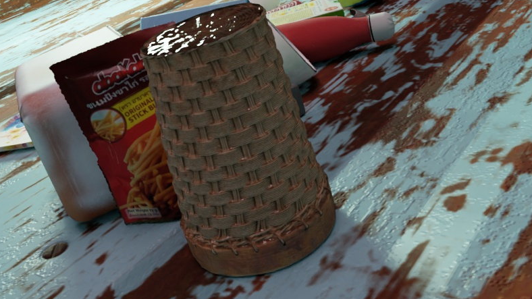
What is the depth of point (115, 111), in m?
0.637
